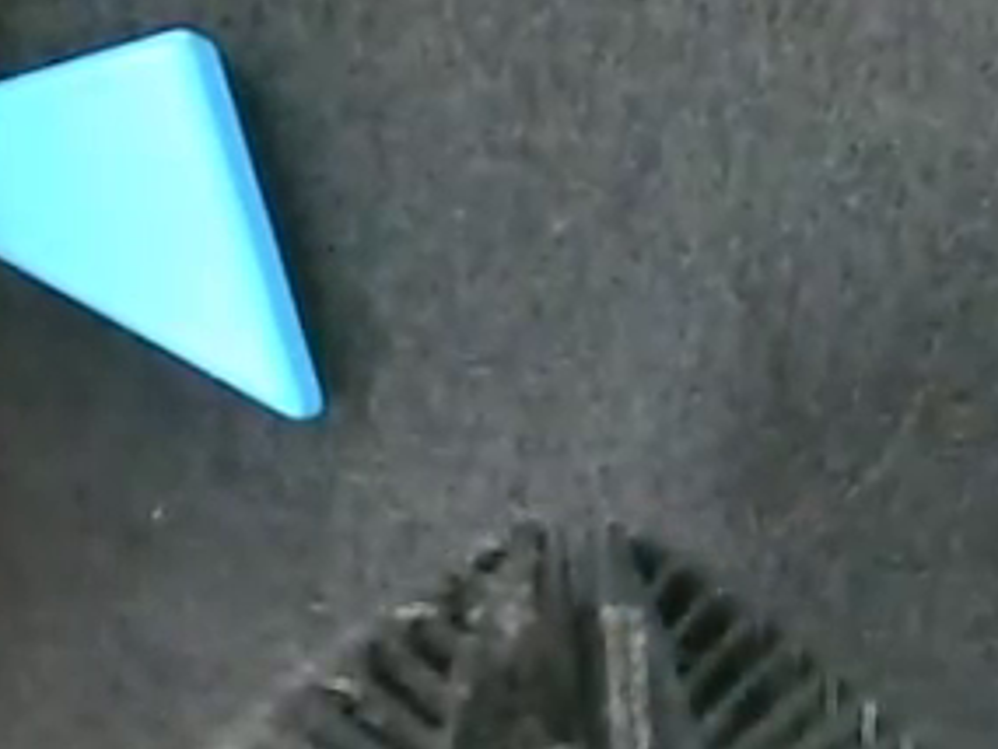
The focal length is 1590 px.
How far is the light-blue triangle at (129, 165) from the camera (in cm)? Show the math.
Actual size ≈ 2.5 cm
Endpoints: (60, 292), (200, 37)
Size in pixels = √((200 − 60)² + (292 − 37)²) = 291 px
Depth = focal length × actual size ÷ size in pixels = 1590 × 2.5 ÷ 291 = 13.7 cm
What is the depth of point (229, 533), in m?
0.146
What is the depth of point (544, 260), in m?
0.143
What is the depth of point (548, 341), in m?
0.144
